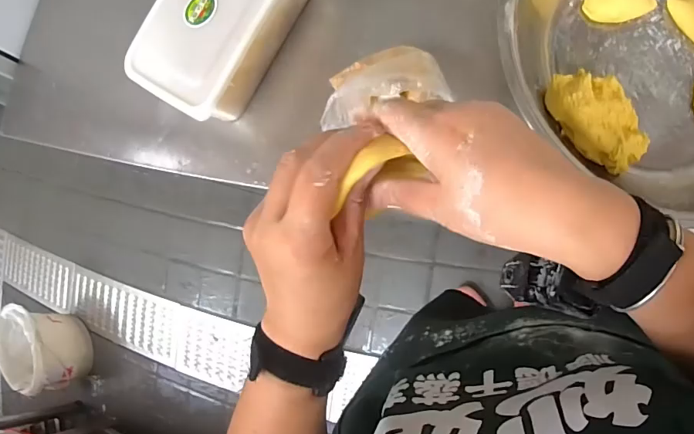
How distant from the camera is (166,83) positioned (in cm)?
58.5

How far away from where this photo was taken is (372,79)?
50.2cm

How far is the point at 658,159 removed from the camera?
507 mm

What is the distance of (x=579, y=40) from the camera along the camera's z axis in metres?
0.52

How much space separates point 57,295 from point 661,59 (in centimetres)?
220.2

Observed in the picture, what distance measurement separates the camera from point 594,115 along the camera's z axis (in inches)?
17.85

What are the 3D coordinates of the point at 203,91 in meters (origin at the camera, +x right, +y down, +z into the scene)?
(-0.184, -0.152, 0.568)

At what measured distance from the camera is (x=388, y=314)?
4.380 ft

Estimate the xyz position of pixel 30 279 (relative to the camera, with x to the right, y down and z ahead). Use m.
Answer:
(-1.495, 0.356, 1.886)

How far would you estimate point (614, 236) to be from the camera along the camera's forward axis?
0.683 feet

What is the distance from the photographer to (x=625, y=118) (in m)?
0.46

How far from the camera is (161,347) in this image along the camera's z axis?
5.210 ft

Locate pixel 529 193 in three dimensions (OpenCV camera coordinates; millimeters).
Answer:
(88, -10, 218)
